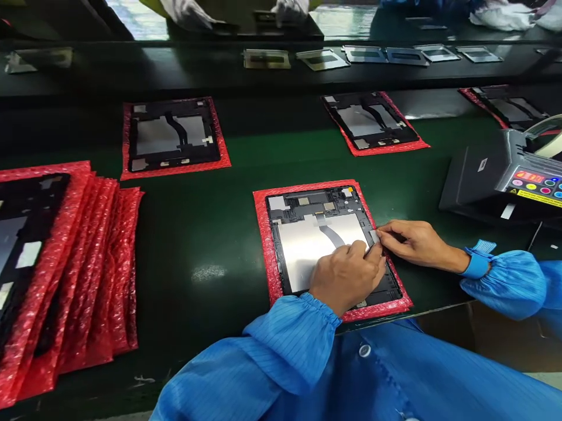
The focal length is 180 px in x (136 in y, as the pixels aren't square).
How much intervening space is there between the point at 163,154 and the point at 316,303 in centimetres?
44.6

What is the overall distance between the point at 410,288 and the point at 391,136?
424 millimetres

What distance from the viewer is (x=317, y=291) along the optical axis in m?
0.223

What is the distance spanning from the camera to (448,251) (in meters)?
0.200

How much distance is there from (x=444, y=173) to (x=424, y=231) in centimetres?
24.0

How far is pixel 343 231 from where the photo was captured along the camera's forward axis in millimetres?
286

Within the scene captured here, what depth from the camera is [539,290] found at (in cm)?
13.8

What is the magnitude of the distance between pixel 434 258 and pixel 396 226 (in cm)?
7.1

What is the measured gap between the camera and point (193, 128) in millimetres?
454

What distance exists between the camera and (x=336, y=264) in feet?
0.718

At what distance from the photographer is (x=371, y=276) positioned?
20.1 centimetres

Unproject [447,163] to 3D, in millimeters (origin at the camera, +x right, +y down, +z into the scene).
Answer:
(363, -135, 333)

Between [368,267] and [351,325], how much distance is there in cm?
12.8

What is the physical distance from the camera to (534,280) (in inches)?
5.58

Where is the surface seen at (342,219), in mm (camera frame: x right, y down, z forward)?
(105, 21, 294)

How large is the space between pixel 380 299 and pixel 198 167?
44.1 cm

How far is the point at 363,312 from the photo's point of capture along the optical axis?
232 mm

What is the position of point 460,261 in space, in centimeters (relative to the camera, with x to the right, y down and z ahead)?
(23.0, 8.9, 19.1)
